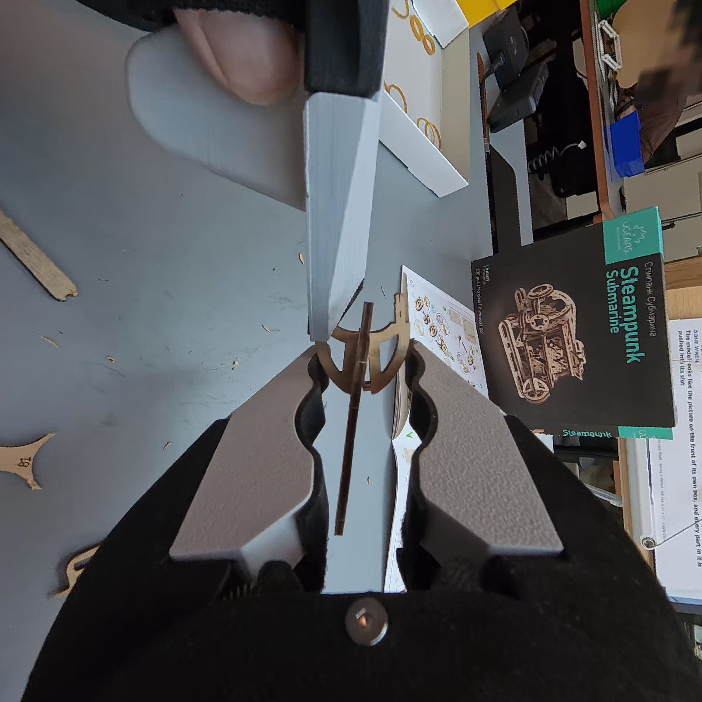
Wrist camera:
Question: Tell me if the spot at pixel (309, 479) is beyond 1 in from the camera.
Answer: yes

Question: From where this photo was taken, how far away is the spot at pixel (237, 357) in inches?
Answer: 8 in

Question: Between the spot at pixel (479, 403) and the spot at pixel (610, 185), which is nearer the lens?
Answer: the spot at pixel (479, 403)

Question: Which is closer to the camera if you compare the spot at pixel (155, 12) and the spot at pixel (399, 412)?
Answer: the spot at pixel (155, 12)

Question: please estimate depth for the spot at pixel (74, 178)
(Unit: inches)
Answer: 6 in

